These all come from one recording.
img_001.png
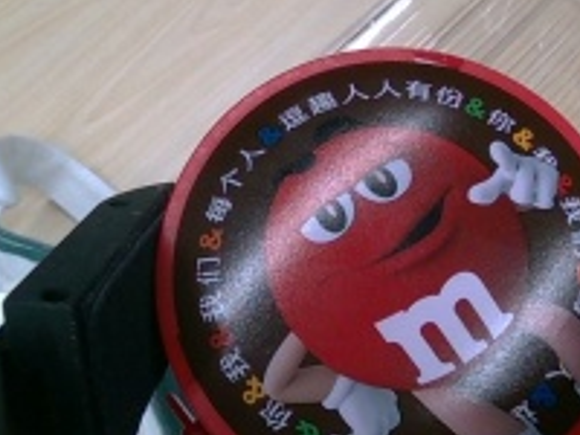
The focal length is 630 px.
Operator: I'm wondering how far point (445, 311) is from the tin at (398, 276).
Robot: Looks like 0.8 centimeters.
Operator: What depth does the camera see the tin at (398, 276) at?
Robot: Approximately 8.3 centimeters.
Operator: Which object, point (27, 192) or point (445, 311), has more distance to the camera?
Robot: That would be point (27, 192).
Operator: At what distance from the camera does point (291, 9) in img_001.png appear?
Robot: Depth: 34.7 centimeters.
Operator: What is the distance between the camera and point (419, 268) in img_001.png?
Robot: It's about 8.3 centimeters away.
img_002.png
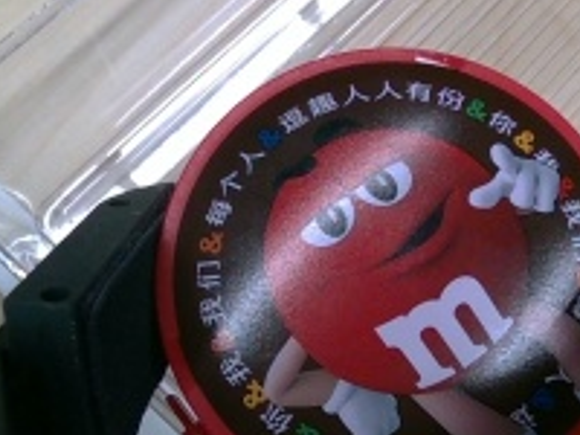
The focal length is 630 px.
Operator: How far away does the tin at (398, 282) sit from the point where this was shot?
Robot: I'd estimate 8.1 centimeters.
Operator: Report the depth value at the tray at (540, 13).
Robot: It's roughly 24.5 centimeters from the lens.
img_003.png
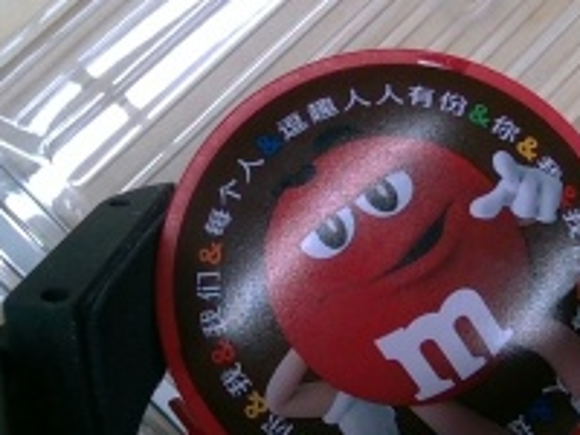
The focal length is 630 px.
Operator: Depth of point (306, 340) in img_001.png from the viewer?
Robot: About 8.2 centimeters from the camera.
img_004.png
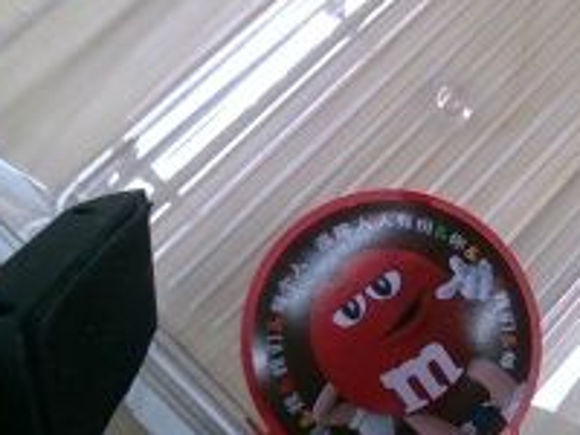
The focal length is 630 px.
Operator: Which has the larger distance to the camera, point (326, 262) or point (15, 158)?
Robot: Point (15, 158), it's more distant.
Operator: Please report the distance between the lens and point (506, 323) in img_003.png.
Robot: I'd estimate 7.8 centimeters.
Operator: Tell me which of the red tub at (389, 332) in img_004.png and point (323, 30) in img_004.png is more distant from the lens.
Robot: Point (323, 30) in img_004.png, it's more distant.
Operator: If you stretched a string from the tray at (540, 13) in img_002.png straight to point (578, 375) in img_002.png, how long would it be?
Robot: Around 20.6 centimeters.
